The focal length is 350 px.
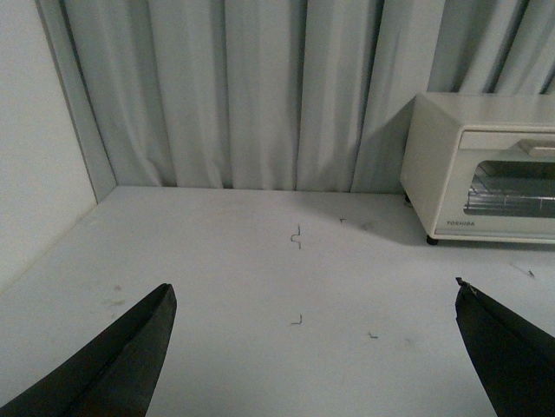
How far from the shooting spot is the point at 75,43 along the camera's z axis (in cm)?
55.9

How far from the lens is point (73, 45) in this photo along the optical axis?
0.564 m

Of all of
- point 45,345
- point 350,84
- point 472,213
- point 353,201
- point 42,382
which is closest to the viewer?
point 42,382

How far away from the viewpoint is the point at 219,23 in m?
0.531

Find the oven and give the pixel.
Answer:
[481,169]

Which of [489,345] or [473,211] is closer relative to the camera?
[489,345]

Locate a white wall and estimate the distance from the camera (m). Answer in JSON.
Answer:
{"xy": [35, 157], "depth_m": 0.510}

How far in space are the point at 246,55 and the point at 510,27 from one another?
16.25 inches

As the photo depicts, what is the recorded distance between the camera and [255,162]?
660 millimetres

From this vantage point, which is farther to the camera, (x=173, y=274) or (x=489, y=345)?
(x=173, y=274)

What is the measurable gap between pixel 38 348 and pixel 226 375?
223 mm

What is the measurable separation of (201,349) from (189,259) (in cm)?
16.8

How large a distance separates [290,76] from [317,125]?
0.315ft

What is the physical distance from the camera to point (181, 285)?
0.484m

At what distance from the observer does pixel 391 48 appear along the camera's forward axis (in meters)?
0.537

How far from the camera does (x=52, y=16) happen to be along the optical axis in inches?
20.62

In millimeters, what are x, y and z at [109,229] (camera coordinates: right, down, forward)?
(-286, 28, 589)

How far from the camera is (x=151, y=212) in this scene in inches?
24.96

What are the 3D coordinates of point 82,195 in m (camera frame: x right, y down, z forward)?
(-0.349, -0.033, 0.617)
